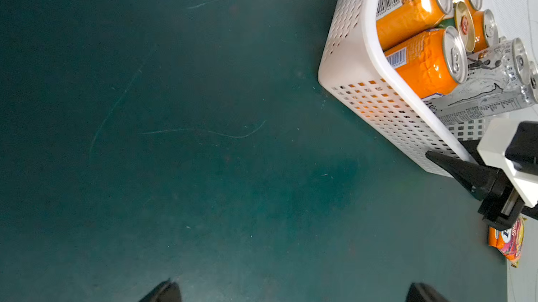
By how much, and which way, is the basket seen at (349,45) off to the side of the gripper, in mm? 51 to the right
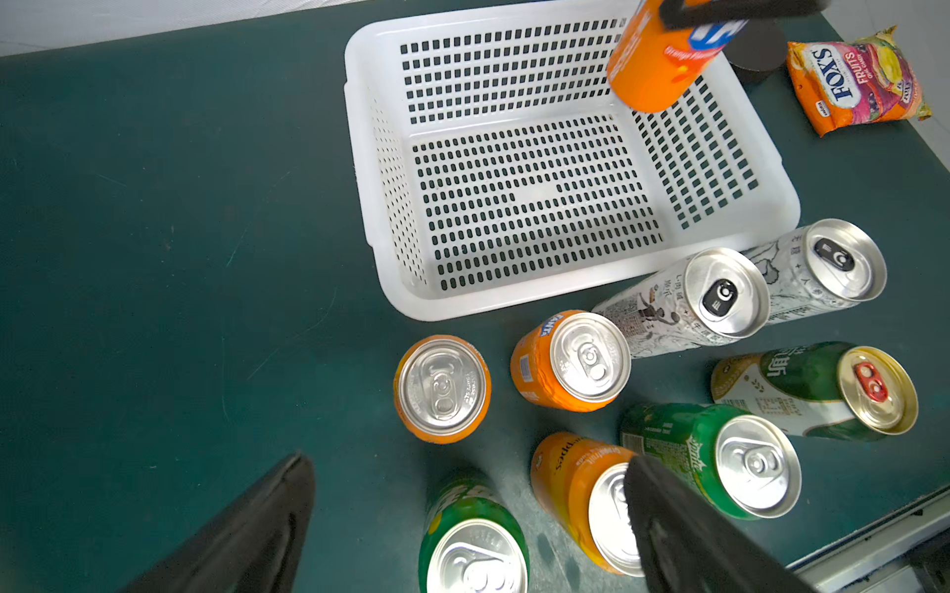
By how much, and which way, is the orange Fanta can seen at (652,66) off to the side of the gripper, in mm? 128 to the right
